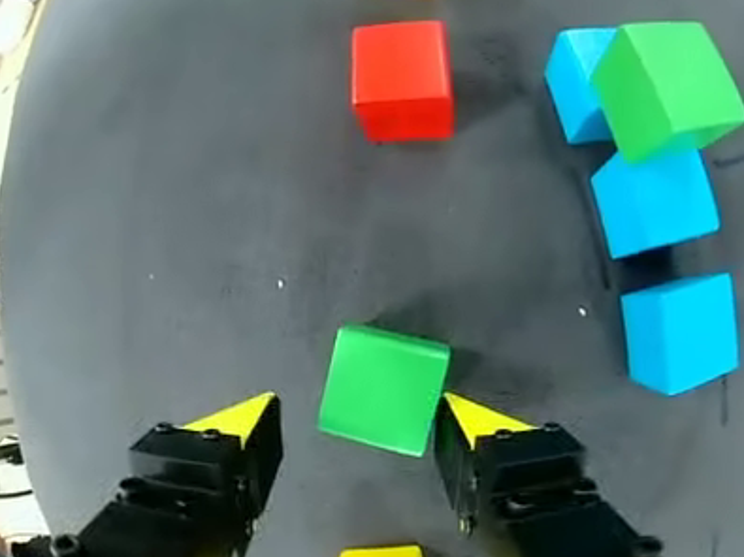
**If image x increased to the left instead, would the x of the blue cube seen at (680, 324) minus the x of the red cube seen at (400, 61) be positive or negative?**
negative

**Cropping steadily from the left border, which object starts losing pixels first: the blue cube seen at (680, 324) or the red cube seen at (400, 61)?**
the red cube

